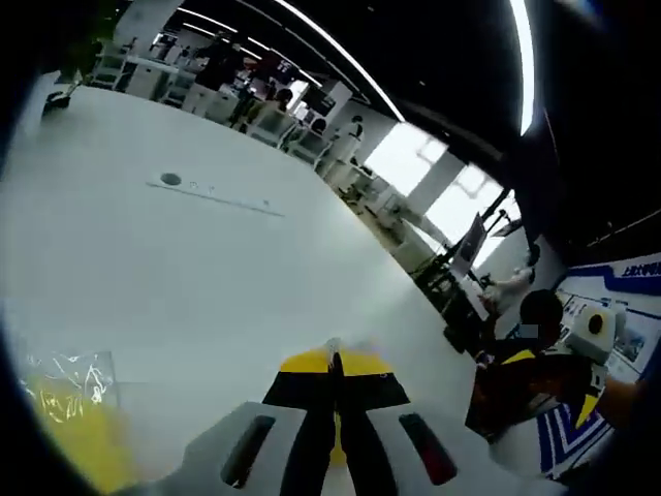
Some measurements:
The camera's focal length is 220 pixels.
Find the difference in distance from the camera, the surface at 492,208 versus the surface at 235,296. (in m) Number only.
0.55
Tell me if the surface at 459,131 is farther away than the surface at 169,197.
yes
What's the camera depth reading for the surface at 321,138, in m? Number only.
2.86
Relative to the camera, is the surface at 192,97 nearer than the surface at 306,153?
yes
